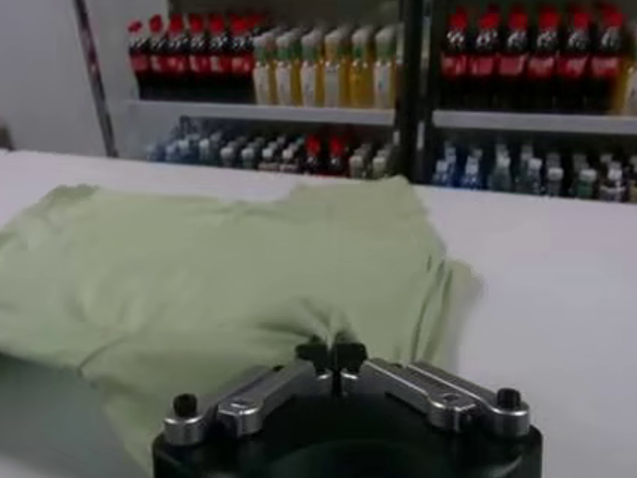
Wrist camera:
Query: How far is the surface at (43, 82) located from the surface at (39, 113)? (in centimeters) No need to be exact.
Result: 18 cm
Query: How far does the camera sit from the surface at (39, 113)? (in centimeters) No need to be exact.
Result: 257 cm
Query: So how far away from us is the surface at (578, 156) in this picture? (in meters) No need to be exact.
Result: 1.42 m
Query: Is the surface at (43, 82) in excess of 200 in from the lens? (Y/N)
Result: N
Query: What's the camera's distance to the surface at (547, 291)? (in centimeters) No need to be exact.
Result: 48 cm
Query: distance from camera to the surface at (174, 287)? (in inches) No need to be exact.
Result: 20 in
